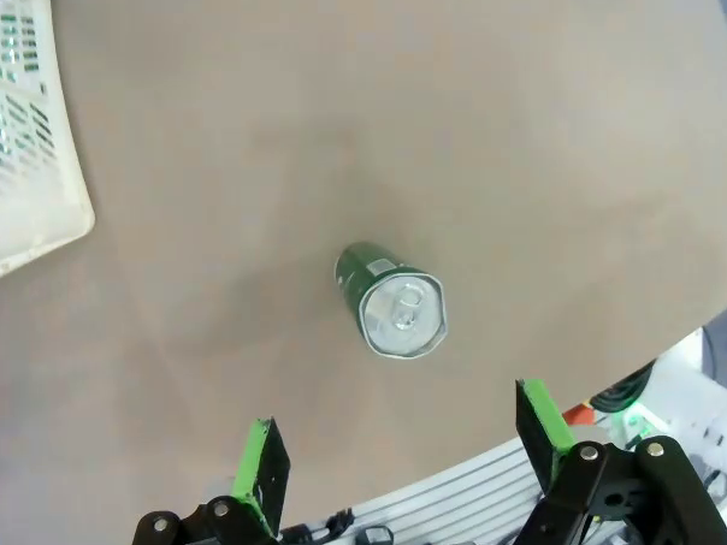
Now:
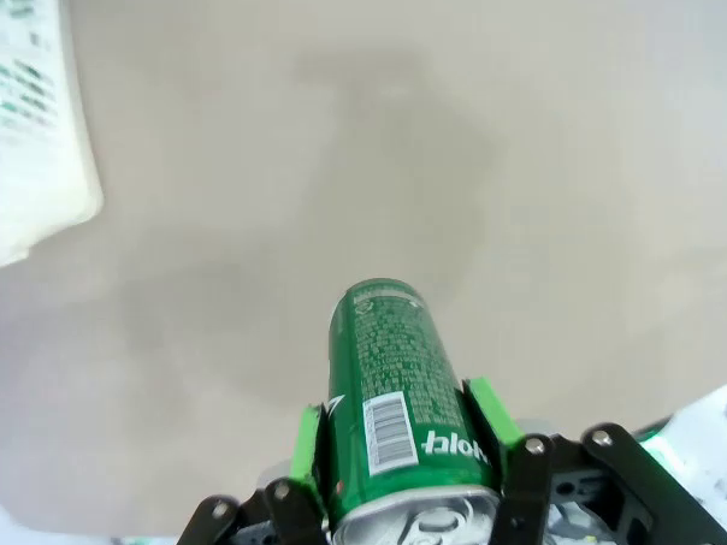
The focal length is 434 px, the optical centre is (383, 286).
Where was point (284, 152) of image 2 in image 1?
[248, 160]
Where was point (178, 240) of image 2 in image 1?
[163, 247]
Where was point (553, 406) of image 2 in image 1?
[522, 368]
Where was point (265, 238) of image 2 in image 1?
[238, 237]
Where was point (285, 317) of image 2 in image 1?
[263, 307]
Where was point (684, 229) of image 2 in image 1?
[610, 186]
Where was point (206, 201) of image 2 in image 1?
[185, 210]
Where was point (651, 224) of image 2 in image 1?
[578, 185]
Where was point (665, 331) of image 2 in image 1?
[614, 284]
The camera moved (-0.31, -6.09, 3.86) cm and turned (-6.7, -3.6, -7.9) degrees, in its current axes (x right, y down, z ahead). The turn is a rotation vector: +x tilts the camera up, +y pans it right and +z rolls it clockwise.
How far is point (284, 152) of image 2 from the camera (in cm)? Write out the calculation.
Match in image 1: (248, 160)
Lens distortion: too large to triangulate
Depth ≈ 28.1 cm
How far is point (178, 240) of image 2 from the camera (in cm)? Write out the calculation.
Match in image 1: (163, 247)
Lens distortion: too large to triangulate
Depth ≈ 29.7 cm
